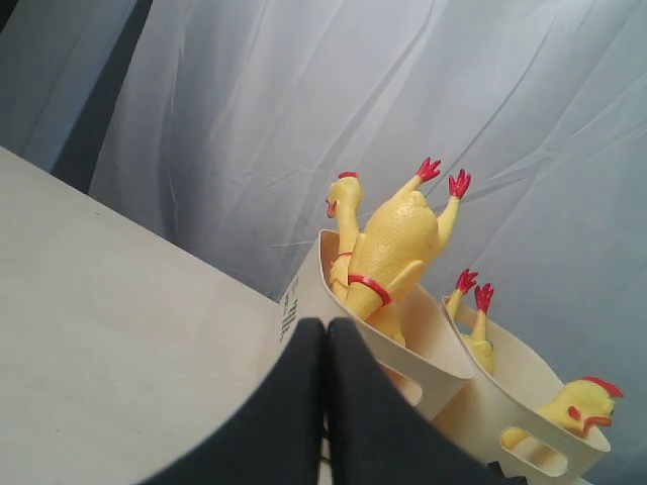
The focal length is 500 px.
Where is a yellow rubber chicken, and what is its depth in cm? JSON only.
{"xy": [402, 237], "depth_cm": 52.8}
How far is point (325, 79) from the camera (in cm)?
77.9
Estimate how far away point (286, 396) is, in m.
0.081
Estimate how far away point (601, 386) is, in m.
0.588
